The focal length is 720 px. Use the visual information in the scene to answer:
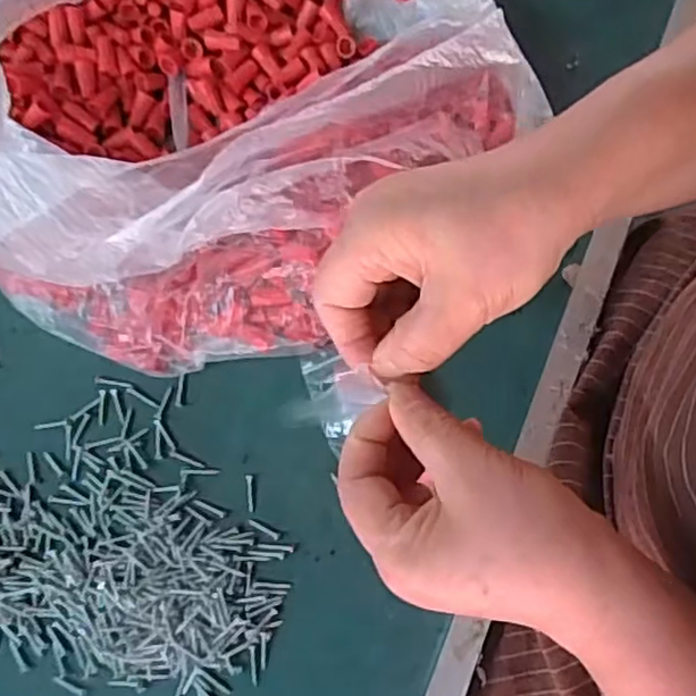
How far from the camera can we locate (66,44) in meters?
0.506

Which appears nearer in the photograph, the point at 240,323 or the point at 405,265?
the point at 405,265

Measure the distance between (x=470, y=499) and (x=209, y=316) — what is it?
22.3 cm

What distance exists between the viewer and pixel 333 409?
0.432 meters

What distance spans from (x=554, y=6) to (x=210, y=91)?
0.773ft

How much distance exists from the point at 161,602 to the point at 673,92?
352 millimetres

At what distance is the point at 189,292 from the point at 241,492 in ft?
0.382

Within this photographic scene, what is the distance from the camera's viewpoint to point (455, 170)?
273 mm

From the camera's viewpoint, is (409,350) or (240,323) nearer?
(409,350)

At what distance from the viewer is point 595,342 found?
0.421 m

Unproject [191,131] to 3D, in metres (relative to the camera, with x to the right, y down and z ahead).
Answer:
(-0.090, -0.132, 0.496)

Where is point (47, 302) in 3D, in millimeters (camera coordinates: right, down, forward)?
(-163, -22, 454)

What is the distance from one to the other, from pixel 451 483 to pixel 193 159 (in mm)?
243

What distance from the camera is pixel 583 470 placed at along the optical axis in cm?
38.4

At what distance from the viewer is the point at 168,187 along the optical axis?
16.47 inches

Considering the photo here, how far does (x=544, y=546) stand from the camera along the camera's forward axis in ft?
0.793

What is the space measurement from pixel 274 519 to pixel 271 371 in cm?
8.6

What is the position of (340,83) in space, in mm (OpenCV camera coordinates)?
(2, -143, 424)

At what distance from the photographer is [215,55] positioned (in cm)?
49.7

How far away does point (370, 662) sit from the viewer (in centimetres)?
38.8
